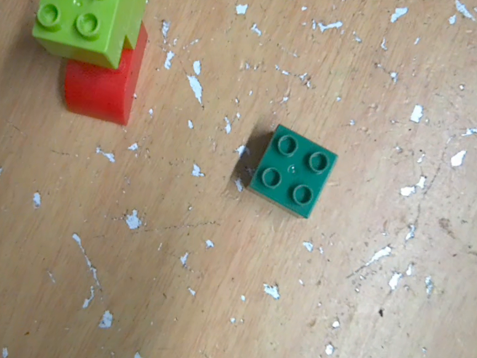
The lime green brick @ (x=85, y=5), when compared with the dark green brick @ (x=292, y=171) in the photo, sits on the left.
Horizontal move in the image needed to bring the red brick @ (x=100, y=88) to the dark green brick @ (x=292, y=171): right.
The red brick @ (x=100, y=88) is the target; the vertical direction the lime green brick @ (x=85, y=5) needs to travel in the image is down.
